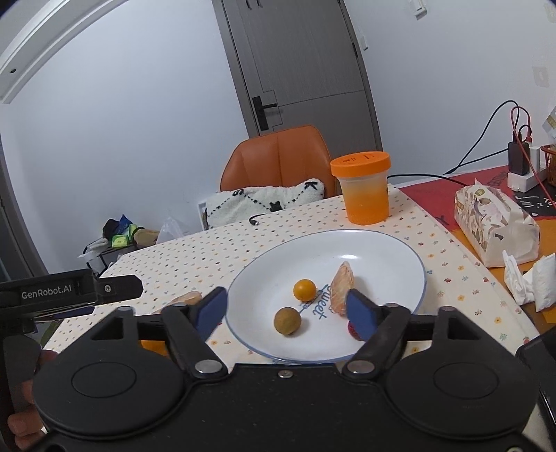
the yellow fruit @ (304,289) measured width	0.025 m.
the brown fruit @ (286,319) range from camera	0.229 m.
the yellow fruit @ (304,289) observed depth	0.266 m.
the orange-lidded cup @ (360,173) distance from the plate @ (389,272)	0.167 m.
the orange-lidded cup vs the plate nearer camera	The plate.
